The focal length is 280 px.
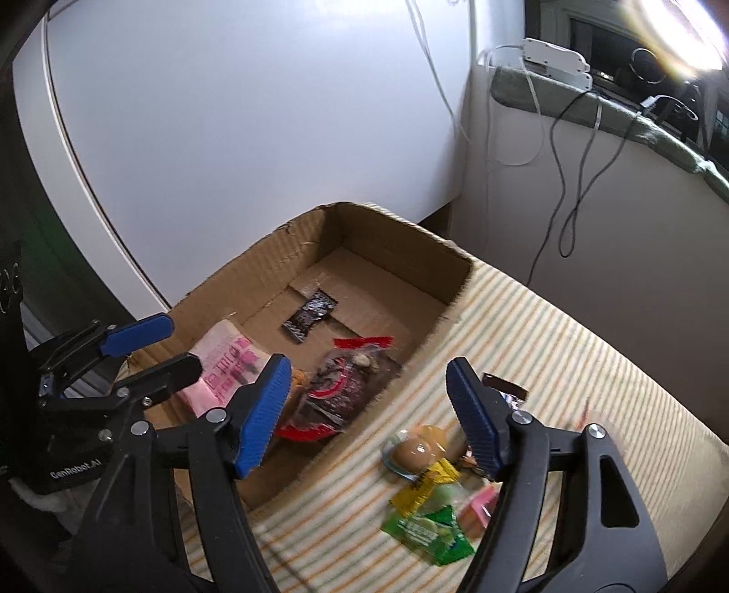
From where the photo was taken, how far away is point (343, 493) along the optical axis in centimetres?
15.4

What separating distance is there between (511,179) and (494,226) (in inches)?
5.13

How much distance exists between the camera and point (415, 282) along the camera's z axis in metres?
0.268

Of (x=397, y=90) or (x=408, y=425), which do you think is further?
(x=397, y=90)

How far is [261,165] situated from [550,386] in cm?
36.2

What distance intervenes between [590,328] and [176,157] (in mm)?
796

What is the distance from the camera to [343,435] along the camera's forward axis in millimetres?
130

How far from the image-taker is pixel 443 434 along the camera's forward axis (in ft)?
0.562

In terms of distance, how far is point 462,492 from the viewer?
0.478ft

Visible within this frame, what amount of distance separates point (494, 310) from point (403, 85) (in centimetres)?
34.8

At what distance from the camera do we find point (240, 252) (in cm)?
31.8

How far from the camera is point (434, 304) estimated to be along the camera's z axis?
0.254 metres

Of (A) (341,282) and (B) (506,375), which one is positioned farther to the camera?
(A) (341,282)

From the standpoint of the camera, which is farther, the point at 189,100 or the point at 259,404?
the point at 189,100

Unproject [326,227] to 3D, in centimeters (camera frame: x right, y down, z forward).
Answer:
(-4.1, -6.3, 29.5)

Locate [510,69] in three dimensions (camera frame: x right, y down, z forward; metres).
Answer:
(0.273, -0.404, 0.349)

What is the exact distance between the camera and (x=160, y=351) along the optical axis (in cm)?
19.5

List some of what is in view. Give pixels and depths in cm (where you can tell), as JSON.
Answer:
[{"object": "black sachet", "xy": [312, 313], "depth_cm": 24.8}, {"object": "green packet", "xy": [428, 531]}, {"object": "striped cloth", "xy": [569, 346], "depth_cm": 20.7}, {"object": "red-and-black packet", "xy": [337, 388], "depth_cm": 15.2}, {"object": "open cardboard box", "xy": [401, 227], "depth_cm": 24.8}, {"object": "bread packet", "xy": [223, 360], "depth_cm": 18.8}]
